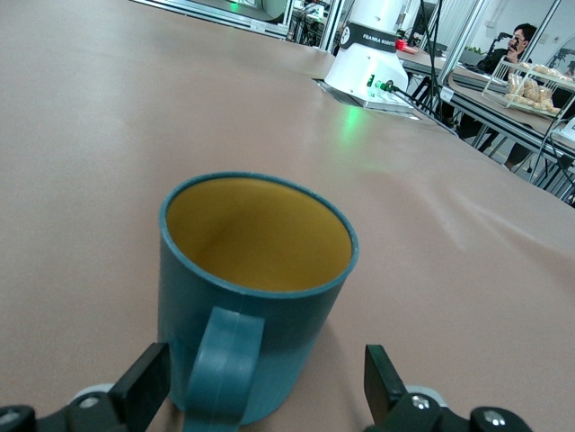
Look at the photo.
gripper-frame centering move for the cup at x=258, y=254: left by 7 mm, up by 42 mm
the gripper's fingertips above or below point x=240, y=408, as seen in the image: above
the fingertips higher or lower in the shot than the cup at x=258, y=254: lower
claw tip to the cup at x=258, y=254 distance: 50 mm
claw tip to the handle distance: 63 mm
